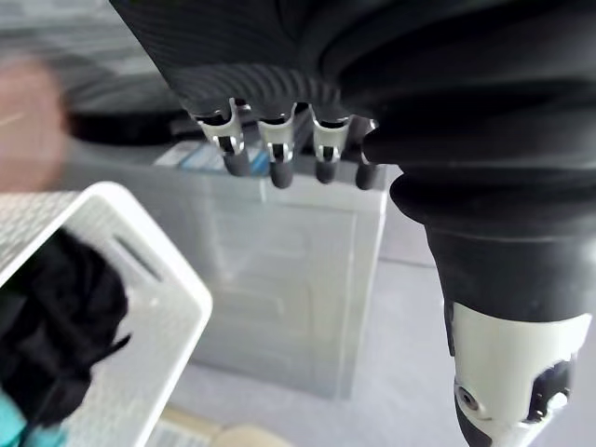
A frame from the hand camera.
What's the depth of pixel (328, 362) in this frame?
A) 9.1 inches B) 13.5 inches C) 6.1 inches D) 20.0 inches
D
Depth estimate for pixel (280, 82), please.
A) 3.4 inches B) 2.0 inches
A
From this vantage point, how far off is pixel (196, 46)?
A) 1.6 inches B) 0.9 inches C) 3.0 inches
C
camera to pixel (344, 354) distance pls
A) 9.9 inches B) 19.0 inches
B
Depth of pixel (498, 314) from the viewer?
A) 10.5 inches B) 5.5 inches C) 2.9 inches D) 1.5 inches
C
